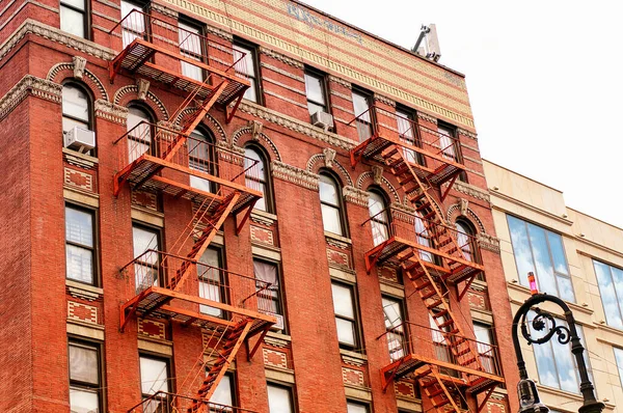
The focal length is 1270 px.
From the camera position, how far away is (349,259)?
133ft

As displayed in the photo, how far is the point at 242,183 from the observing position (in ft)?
128

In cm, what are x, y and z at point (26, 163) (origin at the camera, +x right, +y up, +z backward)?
(-765, 116, -3409)

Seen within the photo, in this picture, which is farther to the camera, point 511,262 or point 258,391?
point 511,262

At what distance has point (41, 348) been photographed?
3130 cm

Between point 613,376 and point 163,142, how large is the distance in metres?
21.3

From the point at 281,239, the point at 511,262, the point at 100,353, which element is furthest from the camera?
the point at 511,262

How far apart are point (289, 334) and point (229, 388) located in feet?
9.18

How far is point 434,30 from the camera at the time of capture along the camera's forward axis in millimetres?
50969

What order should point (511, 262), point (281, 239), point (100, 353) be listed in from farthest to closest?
point (511, 262) > point (281, 239) > point (100, 353)

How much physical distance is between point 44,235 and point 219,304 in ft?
16.3

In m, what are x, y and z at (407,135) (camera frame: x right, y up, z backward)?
(3.50, 2.59, -46.28)

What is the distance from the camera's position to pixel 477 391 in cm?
4081

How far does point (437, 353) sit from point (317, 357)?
18.4 ft

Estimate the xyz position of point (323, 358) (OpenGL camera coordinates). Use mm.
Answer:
(353, -4496, -37531)

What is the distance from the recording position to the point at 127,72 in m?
37.8

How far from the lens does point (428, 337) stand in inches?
1619

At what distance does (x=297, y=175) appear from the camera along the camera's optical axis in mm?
40656

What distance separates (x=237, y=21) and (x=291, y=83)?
2.75m

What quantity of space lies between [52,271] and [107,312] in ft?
5.93

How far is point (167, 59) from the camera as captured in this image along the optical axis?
3941 centimetres

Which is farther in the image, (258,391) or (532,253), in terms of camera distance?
(532,253)

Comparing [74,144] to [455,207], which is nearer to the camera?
[74,144]
